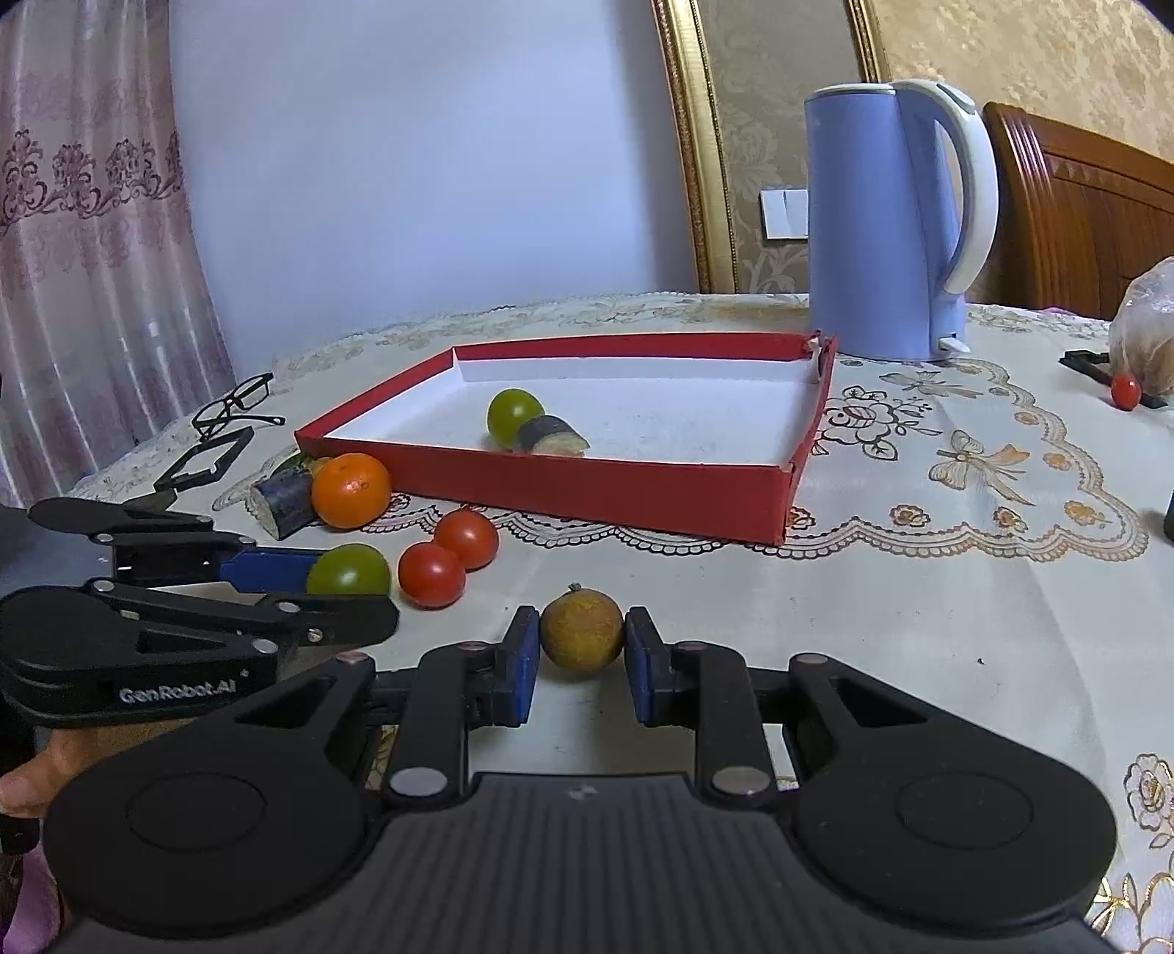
Operator: Bucketing x into two bins where bin 0 is the right half, which does the kettle fall in, column 0 or column 1?
Robot: column 0
Operator: Suppose I mirror this picture across its vertical axis. Would the green tomato near (351, 571) then appear on the right or left?
Robot: right
Operator: Cropping away the half of the image with the green tomato near (351, 571), which half would be kept, right or left?
Robot: right
Operator: If you traced a finger across the picture starting from its right side, would it hit the kettle after the red tomatoes?
Robot: no
Operator: Is the orange near (351, 490) more or less of a hazard to an arm working on the right side of the view than to one on the left?
Robot: less
Operator: Moving the orange near (351, 490) which way, right or left, would make it less off-centre in the picture?
Robot: right
